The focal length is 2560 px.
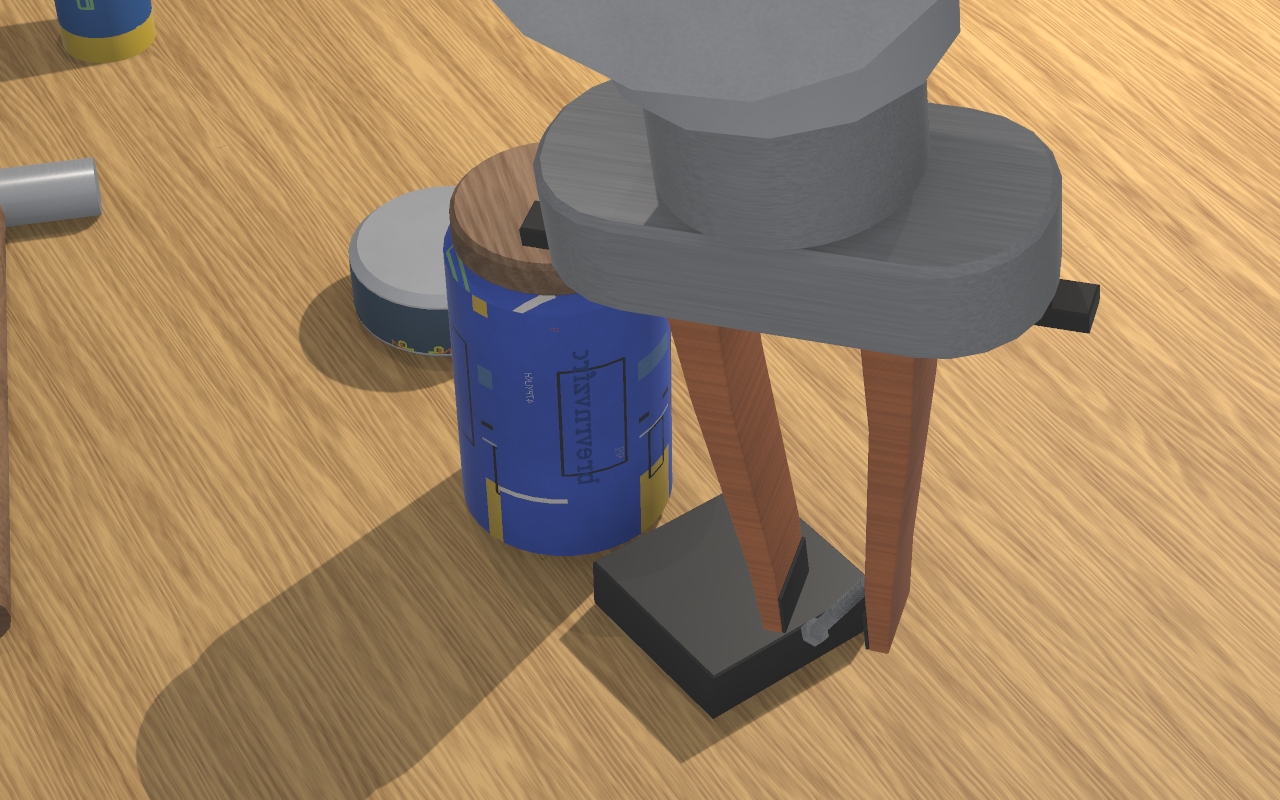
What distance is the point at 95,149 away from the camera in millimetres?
1236

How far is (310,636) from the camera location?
0.995 m

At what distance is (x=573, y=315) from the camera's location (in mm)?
935

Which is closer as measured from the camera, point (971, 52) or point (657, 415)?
point (657, 415)

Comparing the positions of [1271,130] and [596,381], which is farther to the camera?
[1271,130]

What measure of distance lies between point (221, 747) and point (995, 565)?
1.019ft

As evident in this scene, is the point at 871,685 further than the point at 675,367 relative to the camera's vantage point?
No

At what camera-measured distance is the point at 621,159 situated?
21.99 inches

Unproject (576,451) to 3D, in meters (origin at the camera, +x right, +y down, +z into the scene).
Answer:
(-0.024, 0.020, 0.980)

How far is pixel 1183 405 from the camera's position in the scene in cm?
108.7

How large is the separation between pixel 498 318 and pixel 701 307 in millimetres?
394

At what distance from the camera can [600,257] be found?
553 millimetres

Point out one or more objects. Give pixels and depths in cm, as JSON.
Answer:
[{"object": "box", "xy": [714, 606], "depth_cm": 97.1}]

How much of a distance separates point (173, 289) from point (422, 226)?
12.0 cm

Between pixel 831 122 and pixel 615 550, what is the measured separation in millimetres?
514

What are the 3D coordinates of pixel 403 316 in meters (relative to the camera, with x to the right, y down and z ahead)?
(-0.102, -0.036, 1.101)

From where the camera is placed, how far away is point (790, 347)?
1119 millimetres

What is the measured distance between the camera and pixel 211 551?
1.030 m
